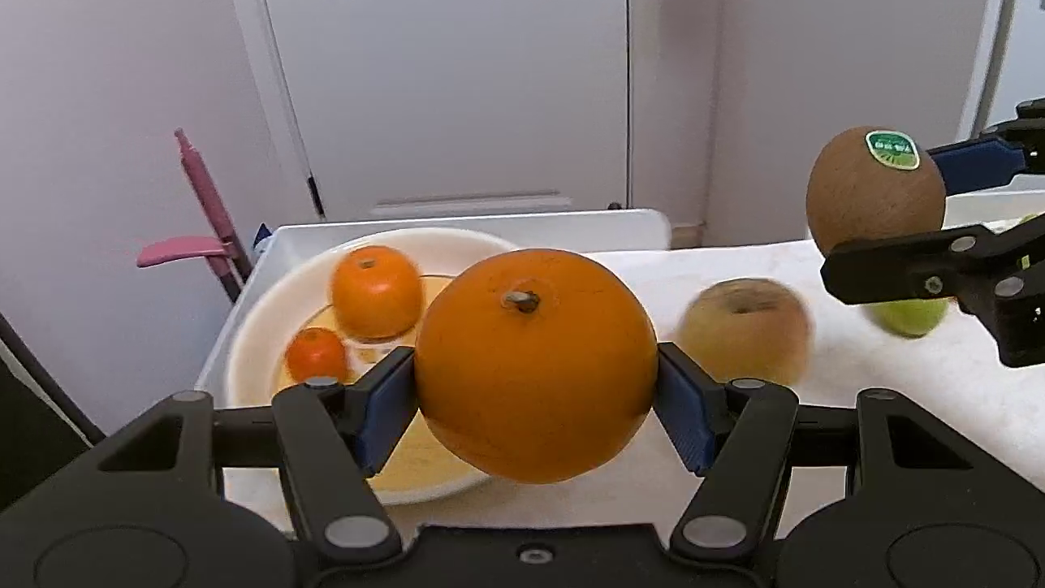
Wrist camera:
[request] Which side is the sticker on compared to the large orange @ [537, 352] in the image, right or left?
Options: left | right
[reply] right
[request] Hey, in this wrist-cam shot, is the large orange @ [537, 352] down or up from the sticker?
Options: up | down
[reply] down
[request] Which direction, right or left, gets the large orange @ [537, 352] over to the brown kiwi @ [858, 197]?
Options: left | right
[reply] right
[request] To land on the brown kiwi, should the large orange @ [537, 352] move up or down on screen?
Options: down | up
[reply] up
